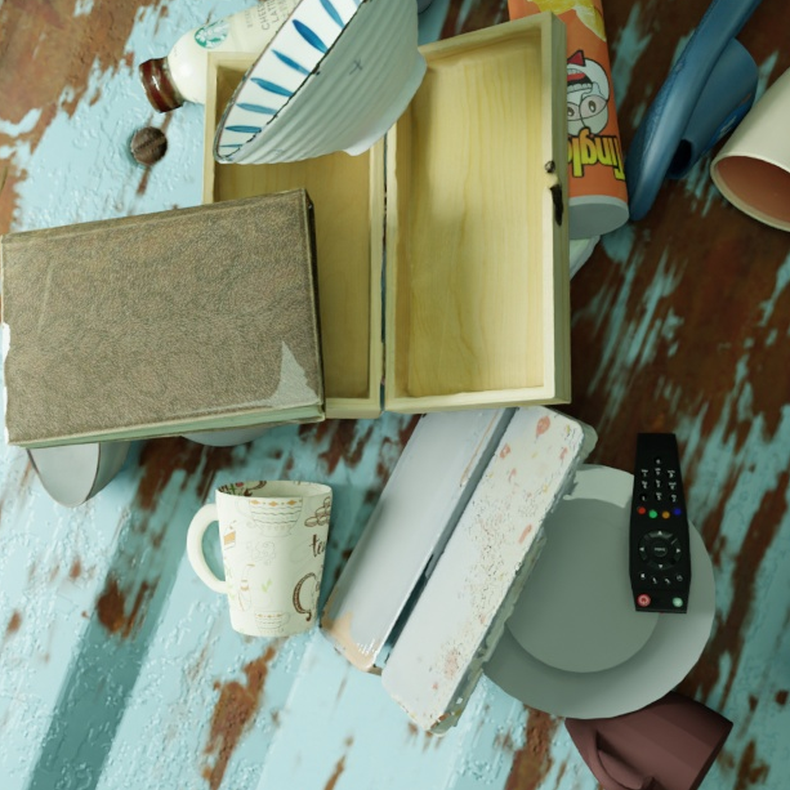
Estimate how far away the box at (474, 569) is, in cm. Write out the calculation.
Edges: (543, 406), (395, 703)
Real span ≈ 21.9 cm
Span in the image = sqrt((543 - 395)^2 + (703 - 406)^2) = 332 px
Focal length ≈ 1180 px
Distance from the camera = focal length * real span / span in the image = 1180 * 21.9 / 332 = 77.8 cm
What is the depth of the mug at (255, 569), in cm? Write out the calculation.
Edges: (259, 481), (259, 637)
Real span ≈ 11.1 cm
Span in the image = 637 - 481 = 156 px
Distance from the camera = focal length * real span / span in the image = 1180 * 11.1 / 156 = 84.0 cm
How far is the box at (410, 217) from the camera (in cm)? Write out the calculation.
Edges: (430, 42), (430, 412)
Real span ≈ 24.4 cm
Span in the image = 412 - 42 = 370 px
Distance from the camera = focal length * real span / span in the image = 1180 * 24.4 / 370 = 77.8 cm
